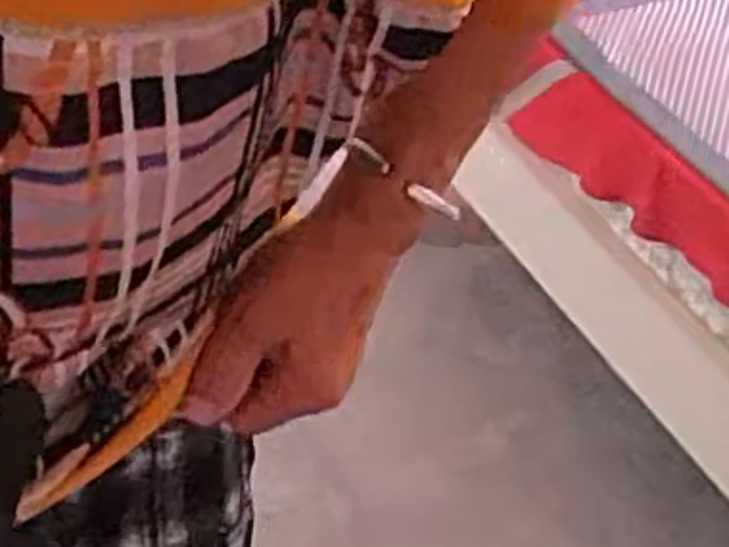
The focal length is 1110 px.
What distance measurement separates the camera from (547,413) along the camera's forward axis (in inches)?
56.26

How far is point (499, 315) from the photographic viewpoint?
146.4 cm

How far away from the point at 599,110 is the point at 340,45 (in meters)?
0.971

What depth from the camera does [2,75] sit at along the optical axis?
22.4cm

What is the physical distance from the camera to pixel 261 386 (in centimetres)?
48.4

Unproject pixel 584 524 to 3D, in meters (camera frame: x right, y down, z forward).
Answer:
(0.276, 0.315, 1.376)

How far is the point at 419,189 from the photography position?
1.522 ft

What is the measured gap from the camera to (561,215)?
4.793 feet

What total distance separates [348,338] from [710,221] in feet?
2.349

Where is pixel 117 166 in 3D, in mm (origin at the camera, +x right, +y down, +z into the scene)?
(-54, -24, 247)

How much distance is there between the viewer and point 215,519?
0.604 meters

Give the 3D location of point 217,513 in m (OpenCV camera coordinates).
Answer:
(-0.079, 0.130, 0.604)

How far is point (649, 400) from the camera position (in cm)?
139.9

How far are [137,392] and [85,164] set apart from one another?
23.1 cm

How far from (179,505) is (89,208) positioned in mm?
360

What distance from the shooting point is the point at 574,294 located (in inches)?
57.03
